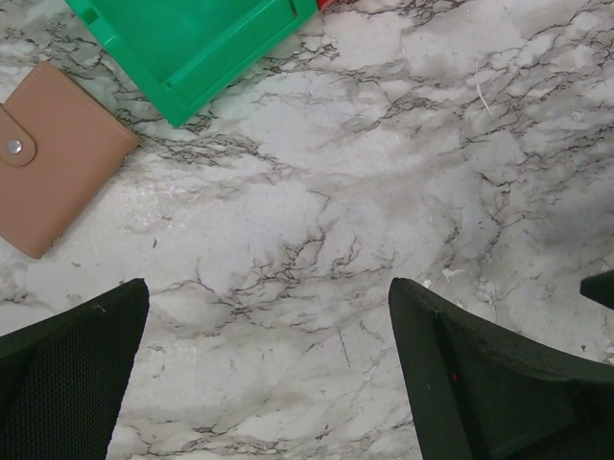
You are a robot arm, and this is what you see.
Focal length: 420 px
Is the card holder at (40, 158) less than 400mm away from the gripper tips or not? yes
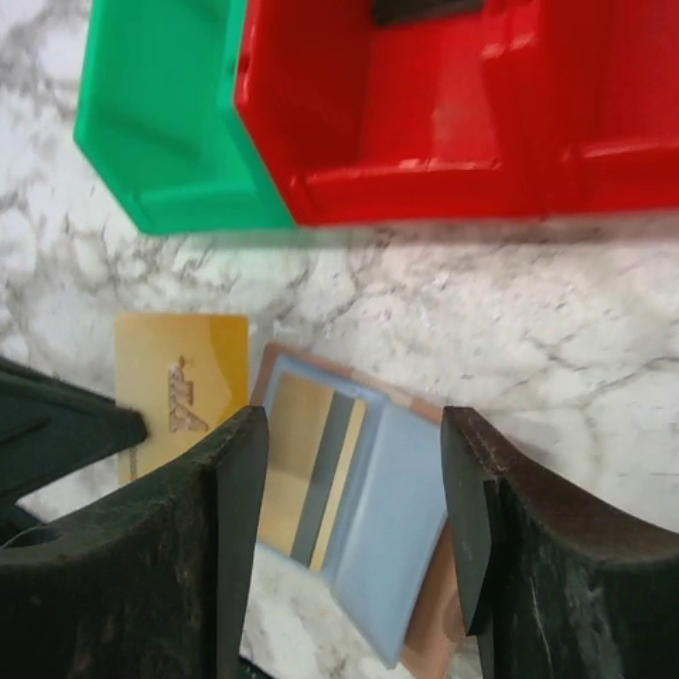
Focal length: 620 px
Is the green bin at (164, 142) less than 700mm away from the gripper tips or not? yes
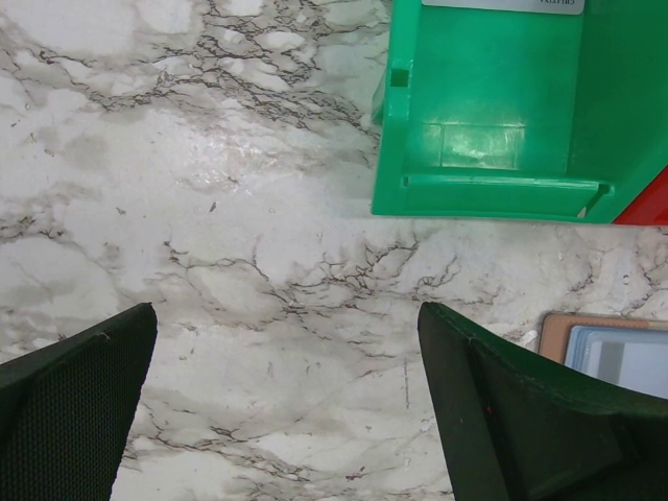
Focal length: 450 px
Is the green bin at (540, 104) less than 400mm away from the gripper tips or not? yes
